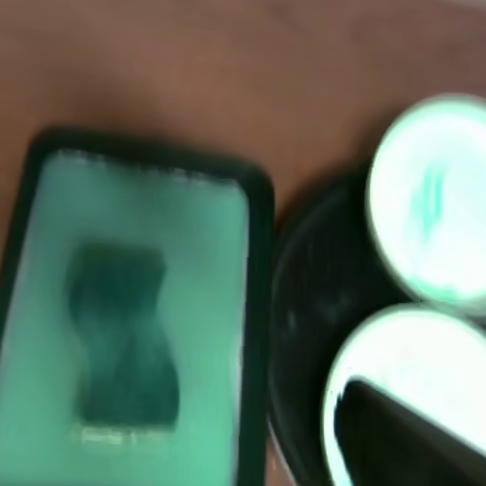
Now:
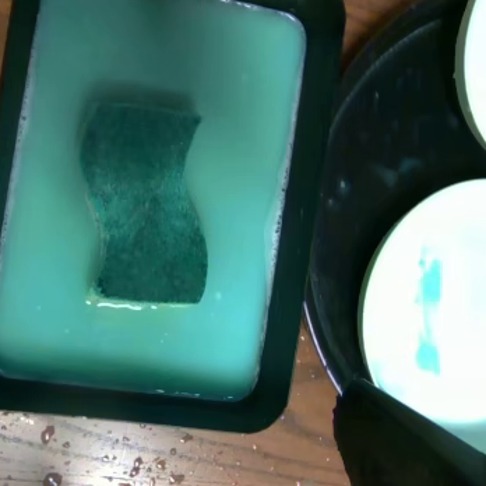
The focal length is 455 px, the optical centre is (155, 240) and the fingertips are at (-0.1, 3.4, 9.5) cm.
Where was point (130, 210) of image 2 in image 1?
[111, 346]
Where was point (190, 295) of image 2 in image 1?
[166, 425]
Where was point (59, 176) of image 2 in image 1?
[49, 320]
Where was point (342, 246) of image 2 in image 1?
[299, 376]
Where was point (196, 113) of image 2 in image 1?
[164, 263]
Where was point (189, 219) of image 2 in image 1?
[162, 354]
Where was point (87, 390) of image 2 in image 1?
out of view
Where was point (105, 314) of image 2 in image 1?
[89, 450]
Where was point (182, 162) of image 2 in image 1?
[154, 304]
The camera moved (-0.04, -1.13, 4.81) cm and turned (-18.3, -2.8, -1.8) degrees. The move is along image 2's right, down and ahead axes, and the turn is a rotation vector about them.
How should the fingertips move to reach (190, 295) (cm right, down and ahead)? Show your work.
Match in image 1: (166, 425)
Lens distortion: small
Without the rotation = (166, 425) rotated by (18.3, 2.8, 1.8) degrees = (184, 271)
Parallax in y = 271 - 295 = -24 px
Pixels from centre = 271 - 240 = 31 px
Depth = (focal length × move down - pixels from centre × move ahead) / parallax = (455 × (-1.13) - 31 × 4.81) / (-24) = (-514.15 - 149.11) / (-24) = -663.26 / (-24) = 27.6 cm
Right of the camera = (x - centre x) × depth / focal length = (190 - 155) × 27.6 / 455 = 2.1 cm
Down from the camera = (y - centre y) × depth / focal length = (295 - 240) × 27.6 / 455 = 3.3 cm
Offset = (right, down, depth) - fingertips = (2.1, 3.3, 27.6) - (-0.1, 3.4, 9.5) = (2.2, -0.1, 18.1) cm
If I closed now, would that point be between the fingertips? no
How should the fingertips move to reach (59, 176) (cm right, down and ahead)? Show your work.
Match in image 1: (49, 320)
Lens distortion: small
Without the rotation = (49, 320) rotated by (18.3, 2.8, 1.8) degrees = (73, 170)
Parallax in x = 73 - 59 = 14 px
Pixels from centre = 73 - 155 = -82 px
Depth = (focal length × move right - pixels from centre × move ahead) / parallax = (455 × (-0.04) - (-82) × 4.81) / 14 = (-18.2 - (-394.42)) / 14 = 376.22 / 14 = 26.9 cm
Right of the camera = (x - centre x) × depth / focal length = (59 - 155) × 26.9 / 455 = -5.7 cm
Down from the camera = (y - centre y) × depth / focal length = (176 - 240) × 26.9 / 455 = -3.8 cm
Offset = (right, down, depth) - fingertips = (-5.7, -3.8, 26.9) - (-0.1, 3.4, 9.5) = (-5.6, -7.2, 17.4) cm
If I closed now, would that point be between the fingertips? no
